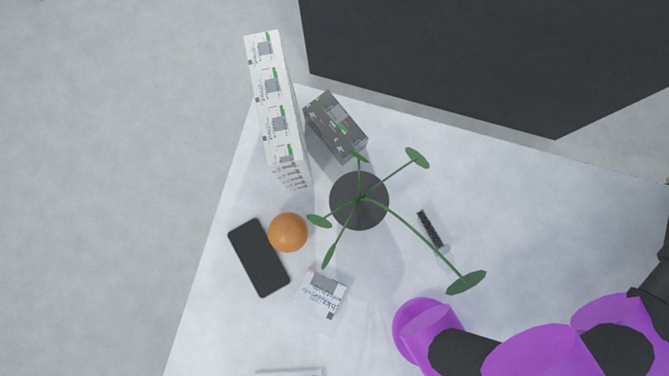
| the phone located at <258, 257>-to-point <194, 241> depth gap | 0.629m |
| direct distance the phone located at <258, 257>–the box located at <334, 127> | 0.301m |
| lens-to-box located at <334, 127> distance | 0.799m |
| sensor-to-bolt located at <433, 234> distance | 0.829m |
